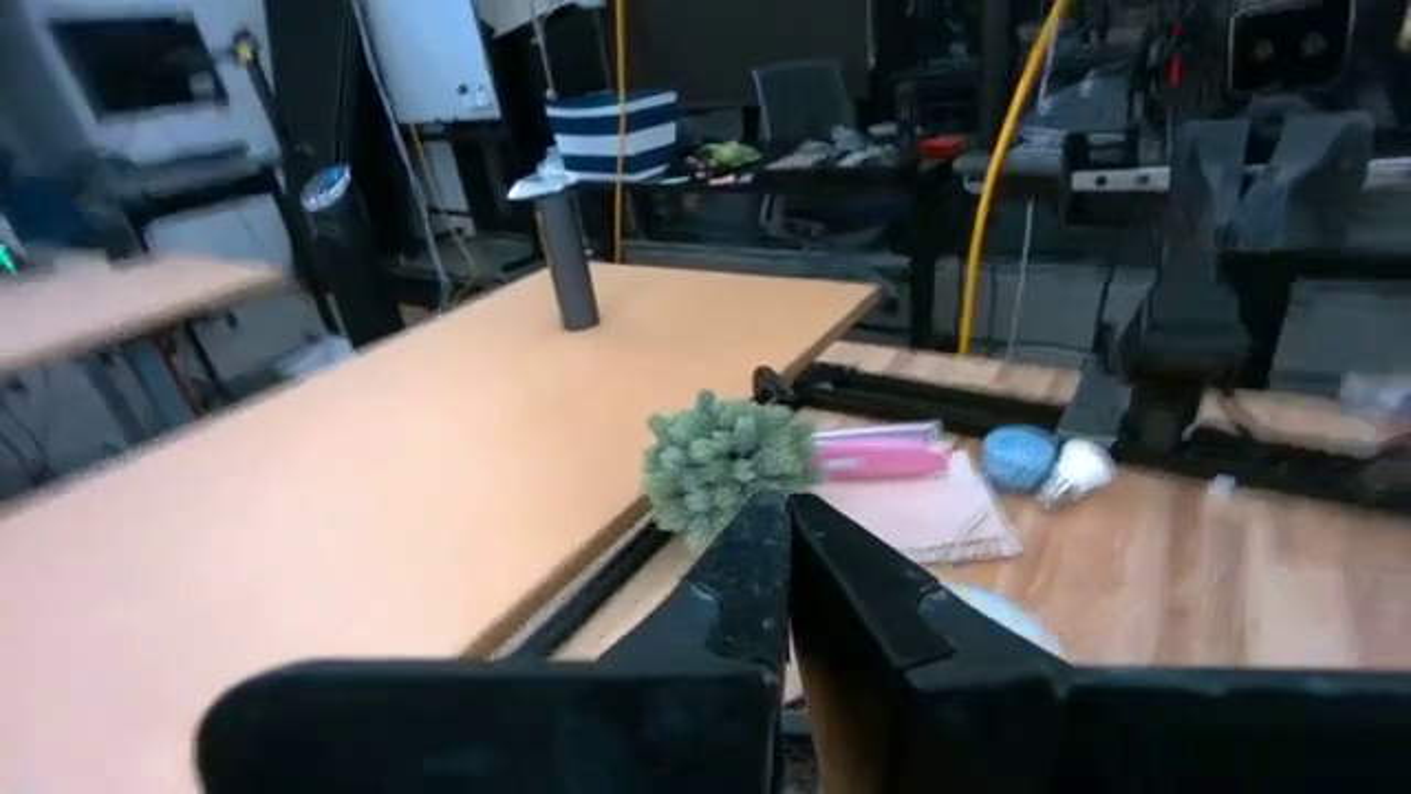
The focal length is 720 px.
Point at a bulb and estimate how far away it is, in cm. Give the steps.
Location: (1085, 470)
Edge pixels: (1042, 486), (1106, 452)
Span in the image = sqrt((1106 - 1042)^2 + (486 - 452)^2) = 72 px
True span ≈ 6.5 cm
Depth = focal length * true span / span in the image = 720 * 6.5 / 72 = 65.0 cm
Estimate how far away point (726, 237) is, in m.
3.31
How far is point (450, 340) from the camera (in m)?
1.22
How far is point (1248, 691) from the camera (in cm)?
3.3
